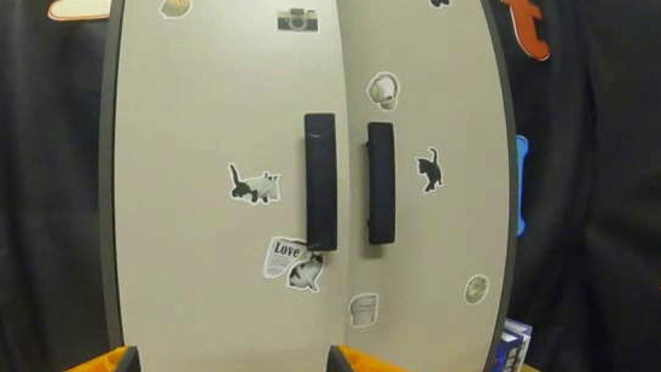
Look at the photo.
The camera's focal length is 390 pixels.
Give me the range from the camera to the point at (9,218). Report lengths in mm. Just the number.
577
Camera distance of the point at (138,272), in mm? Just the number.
351
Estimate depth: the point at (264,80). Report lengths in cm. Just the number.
34.4
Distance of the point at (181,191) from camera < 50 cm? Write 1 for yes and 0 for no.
1
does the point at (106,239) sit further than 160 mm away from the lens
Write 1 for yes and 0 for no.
1
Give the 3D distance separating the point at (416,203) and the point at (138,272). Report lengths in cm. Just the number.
31.3
